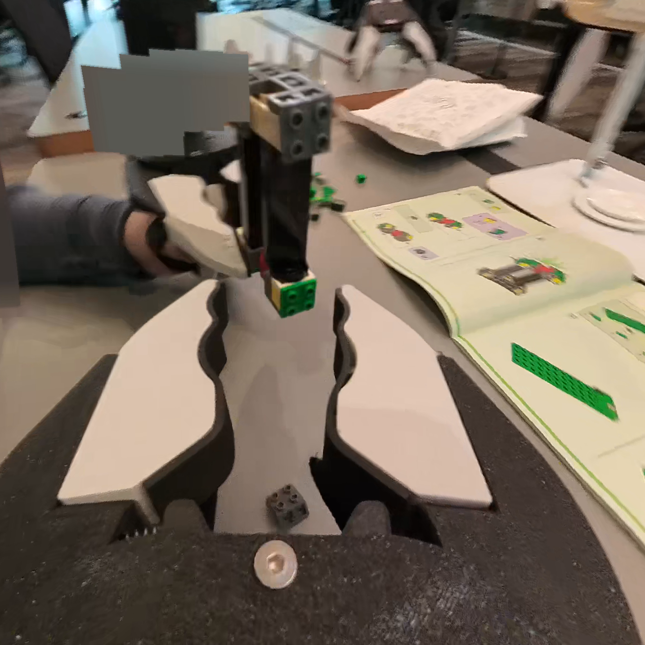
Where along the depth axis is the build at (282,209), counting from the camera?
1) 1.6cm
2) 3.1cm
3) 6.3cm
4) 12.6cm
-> 4)
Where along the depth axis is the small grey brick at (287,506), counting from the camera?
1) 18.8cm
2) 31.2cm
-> 1)
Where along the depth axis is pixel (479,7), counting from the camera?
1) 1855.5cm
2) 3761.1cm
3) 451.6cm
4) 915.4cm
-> 3)
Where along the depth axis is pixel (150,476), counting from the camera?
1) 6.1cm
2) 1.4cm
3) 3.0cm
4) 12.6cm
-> 1)
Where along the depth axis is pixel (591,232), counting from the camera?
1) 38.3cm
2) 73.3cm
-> 1)
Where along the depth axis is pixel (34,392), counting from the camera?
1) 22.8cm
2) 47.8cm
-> 1)
